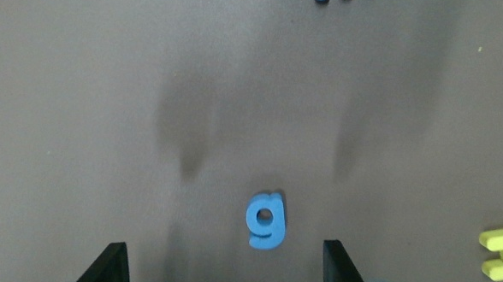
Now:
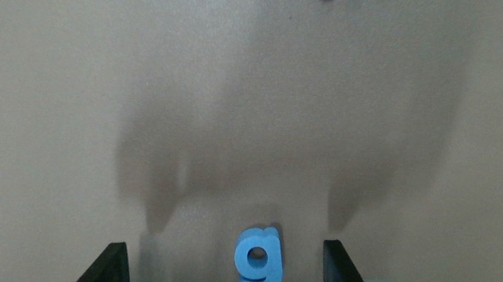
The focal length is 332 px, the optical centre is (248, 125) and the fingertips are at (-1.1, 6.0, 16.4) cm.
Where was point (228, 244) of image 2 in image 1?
[241, 206]
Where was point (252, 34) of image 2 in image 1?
[261, 34]
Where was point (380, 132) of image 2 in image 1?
[367, 114]
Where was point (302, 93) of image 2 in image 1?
[301, 82]
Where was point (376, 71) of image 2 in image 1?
[362, 64]
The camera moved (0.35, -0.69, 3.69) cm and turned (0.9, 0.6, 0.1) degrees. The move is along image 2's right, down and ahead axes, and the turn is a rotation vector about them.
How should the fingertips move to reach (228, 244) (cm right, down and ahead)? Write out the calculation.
In image 1: (241, 206)
Lens distortion: small
Without the rotation = (241, 206) rotated by (-0.9, -0.6, -0.1) degrees = (238, 212)
Parallax in y = 212 − 244 = -32 px
Pixels from centre = 212 − 125 = 87 px
Depth = (focal length × move down − pixels from centre × move ahead) / parallax = (332 × (-0.69) − 87 × 3.69) / (-32) = (-229.08 − 321.03) / (-32) = -550.11 / (-32) = 17.2 cm
Right of the camera = (x − centre x) × depth / focal length = (228 − 248) × 17.2 / 332 = -1.0 cm
Down from the camera = (y − centre y) × depth / focal length = (244 − 125) × 17.2 / 332 = 6.2 cm
From the fingertips = (right, down, depth) − fingertips = (-1.0, 6.2, 17.2) − (-1.1, 6.0, 16.4) = (0.1, 0.2, 0.8) cm
Between the fingers? maybe
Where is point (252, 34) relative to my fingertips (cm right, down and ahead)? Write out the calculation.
In image 1: (261, 34)
Lens distortion: small
Without the rotation = (261, 34) rotated by (-0.9, -0.6, -0.1) degrees = (257, 40)
Parallax in y = 40 − 34 = 6 px, too small to triangulate
Depth by eye ≈ 15.6 cm
Right of the camera = (x − centre x) × depth / focal length = (252 − 248) × 15.6 / 332 = 0.2 cm
Down from the camera = (y − centre y) × depth / focal length = (34 − 125) × 15.6 / 332 = -4.3 cm
From the fingertips = (right, down, depth) − fingertips = (0.2, -4.3, 15.6) − (-1.1, 6.0, 16.4) = (1.3, -10.3, -0.8) cm
Between the fingers? no
